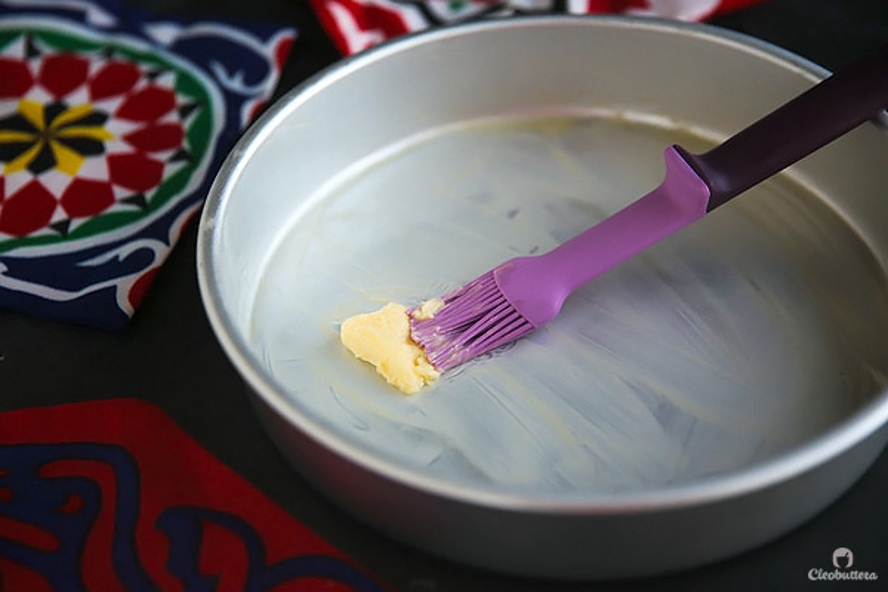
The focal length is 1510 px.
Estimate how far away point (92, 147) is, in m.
0.649
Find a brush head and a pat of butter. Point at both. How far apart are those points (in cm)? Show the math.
Brush head: pixel (469, 324), depth ≈ 54.3 cm
Pat of butter: pixel (389, 347), depth ≈ 53.5 cm
Difference across the image ≈ 3.0 cm
Depth difference = 54.3 − 53.5 = 0.8 cm
Distance = √(difference across the image² + depth difference²) = √(3.0² + 0.8²) = 3.1 cm
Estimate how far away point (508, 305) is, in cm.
54.4
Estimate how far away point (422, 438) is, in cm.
51.9
